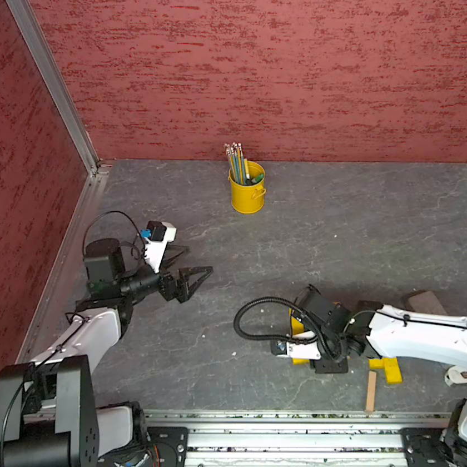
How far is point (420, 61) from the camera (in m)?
1.000
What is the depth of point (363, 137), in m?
1.185
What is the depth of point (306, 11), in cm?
89.9
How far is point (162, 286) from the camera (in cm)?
76.6
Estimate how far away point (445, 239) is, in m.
1.066
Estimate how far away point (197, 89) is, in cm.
106.1
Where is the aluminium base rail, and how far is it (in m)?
(334, 453), 0.760 m
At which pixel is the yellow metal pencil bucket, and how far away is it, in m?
(249, 199), 1.068 m
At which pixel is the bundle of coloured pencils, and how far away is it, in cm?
(239, 165), 104.3 cm
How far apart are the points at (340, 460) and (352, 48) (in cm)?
88.2
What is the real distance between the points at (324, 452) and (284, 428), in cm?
8.6
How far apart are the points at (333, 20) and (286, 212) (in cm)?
49.7
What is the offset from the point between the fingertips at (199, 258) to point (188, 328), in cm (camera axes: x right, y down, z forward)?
-3.7, 16.6, 6.2
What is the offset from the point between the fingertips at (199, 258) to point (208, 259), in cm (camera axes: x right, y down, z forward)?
-0.9, 2.7, 18.2
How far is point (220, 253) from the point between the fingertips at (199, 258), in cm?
19.0
